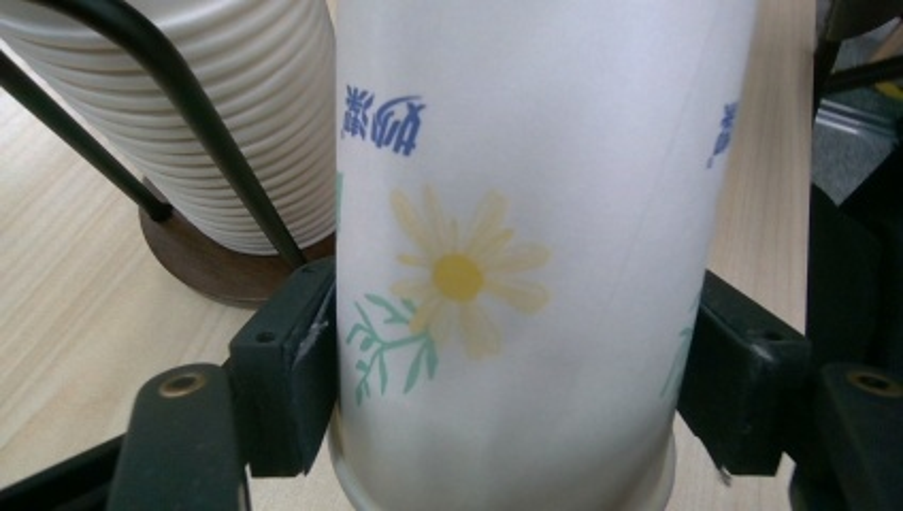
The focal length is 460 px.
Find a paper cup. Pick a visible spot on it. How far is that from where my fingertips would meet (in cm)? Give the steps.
Where the fingertips would meet: at (491, 286), depth ≈ 11.4 cm
Paper cup: at (537, 113), depth ≈ 4.4 cm
Ahead = object depth − fingertip depth = 4.4 − 11.4 = -7.0 cm
Right of the fingertips ≈ -0.1 cm
Down from the fingertips ≈ -2.1 cm
Distance = √(ahead² + right² + down²) = √((-7.0)² + (-0.1)² + (-2.1)²) = 7.3 cm
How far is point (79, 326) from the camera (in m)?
0.17
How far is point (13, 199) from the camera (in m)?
0.19
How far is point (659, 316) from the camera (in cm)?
5.5
